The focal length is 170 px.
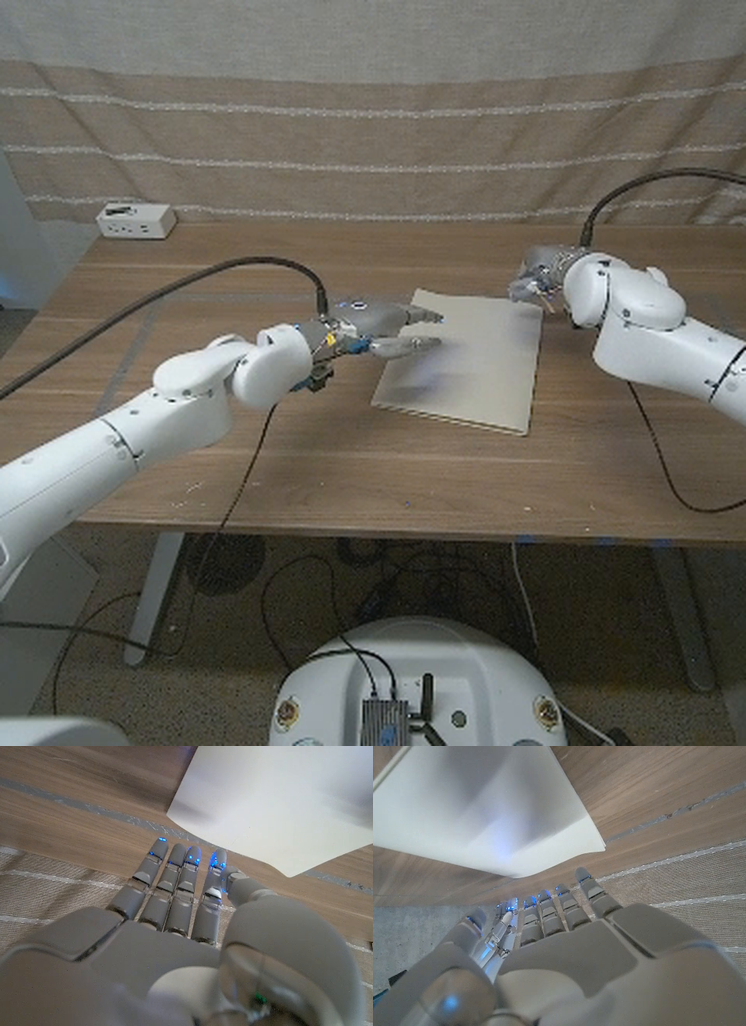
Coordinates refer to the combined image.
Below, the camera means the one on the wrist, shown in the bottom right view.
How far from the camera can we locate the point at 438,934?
72.8 centimetres

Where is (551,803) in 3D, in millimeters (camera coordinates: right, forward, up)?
(-10, 192, 82)

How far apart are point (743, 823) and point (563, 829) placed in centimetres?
32.7

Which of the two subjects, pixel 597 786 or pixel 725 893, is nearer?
pixel 597 786

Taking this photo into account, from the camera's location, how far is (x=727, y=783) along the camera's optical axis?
21.1 cm

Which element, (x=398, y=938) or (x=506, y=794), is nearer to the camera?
(x=506, y=794)

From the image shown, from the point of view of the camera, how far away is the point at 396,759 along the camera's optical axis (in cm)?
11.5

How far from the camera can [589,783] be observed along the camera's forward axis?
0.173 meters

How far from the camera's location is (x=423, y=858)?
0.889 feet

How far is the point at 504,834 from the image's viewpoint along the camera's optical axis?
23.6 cm

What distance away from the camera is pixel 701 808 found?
0.256 metres

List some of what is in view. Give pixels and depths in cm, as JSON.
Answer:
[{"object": "file", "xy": [467, 805], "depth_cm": 17.2}]

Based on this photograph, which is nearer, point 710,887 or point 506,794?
point 506,794

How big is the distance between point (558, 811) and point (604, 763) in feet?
0.227

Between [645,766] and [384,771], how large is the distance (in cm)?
21.2

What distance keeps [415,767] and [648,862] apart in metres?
0.526

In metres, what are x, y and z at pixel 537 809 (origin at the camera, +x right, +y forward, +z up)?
(-0.026, 0.197, 0.079)

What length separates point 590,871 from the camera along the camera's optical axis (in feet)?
1.730
